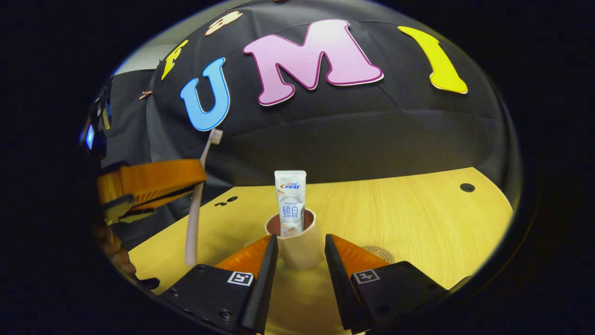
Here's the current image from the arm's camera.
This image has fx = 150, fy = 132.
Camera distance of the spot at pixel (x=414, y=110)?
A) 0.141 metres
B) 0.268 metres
B
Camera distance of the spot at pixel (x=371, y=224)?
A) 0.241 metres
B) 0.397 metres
A
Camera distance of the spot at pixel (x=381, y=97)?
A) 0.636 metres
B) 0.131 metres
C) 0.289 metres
C
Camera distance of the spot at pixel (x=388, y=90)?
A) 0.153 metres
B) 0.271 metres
B
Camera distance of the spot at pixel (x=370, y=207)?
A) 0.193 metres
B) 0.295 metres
B
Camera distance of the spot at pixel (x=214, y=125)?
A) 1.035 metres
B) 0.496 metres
B
